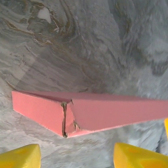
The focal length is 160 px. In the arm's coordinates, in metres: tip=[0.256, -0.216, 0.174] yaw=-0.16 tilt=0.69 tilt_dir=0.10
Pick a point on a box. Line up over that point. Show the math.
Box: at (112, 112)
Spot straight below the gripper: (3, 92)
Error right in the image: about 0.071 m
Error up in the image: about -0.004 m
Image right, in the arm's axes = (cos(yaw), sin(yaw)) = (cos(-0.16), sin(-0.16)) = (0.987, -0.159)
Image up, in the arm's axes = (-sin(yaw), cos(yaw)) = (0.159, 0.987)
Move = error right * image right + error up * image up = 0.071 * (0.987, -0.159) + (-0.004) * (0.159, 0.987) = (0.069, -0.015) m
Target = tip + move = (0.256, -0.216) + (0.069, -0.015) = (0.325, -0.231) m
Length of the move = sqrt(0.069^2 + (-0.015)^2) = 0.071 m
Lined up to begin with (within 0.02 m)? 0.071 >= 0.02, so no
